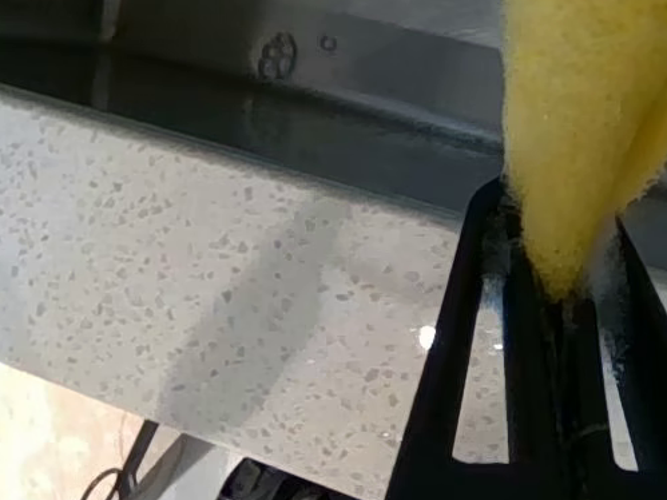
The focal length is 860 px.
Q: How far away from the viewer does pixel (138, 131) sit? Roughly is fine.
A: 13 inches
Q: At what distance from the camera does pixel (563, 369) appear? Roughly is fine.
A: 4 inches
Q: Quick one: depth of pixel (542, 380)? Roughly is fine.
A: 3 inches
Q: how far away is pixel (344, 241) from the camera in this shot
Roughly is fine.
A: 11 inches
